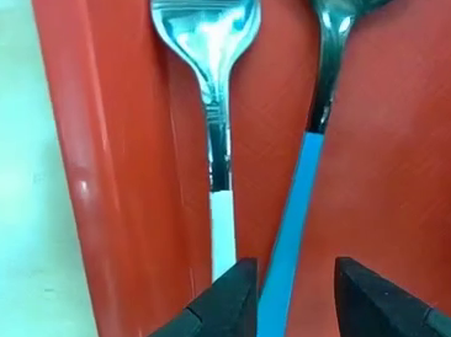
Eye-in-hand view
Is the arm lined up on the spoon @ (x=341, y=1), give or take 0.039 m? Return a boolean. False
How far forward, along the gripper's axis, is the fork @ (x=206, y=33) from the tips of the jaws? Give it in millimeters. Still 12 mm.
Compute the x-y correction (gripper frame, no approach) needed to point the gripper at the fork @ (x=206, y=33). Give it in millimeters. Go 24 mm to the left and 62 mm up.
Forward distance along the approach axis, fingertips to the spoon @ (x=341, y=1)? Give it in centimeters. 1.6 cm ahead.
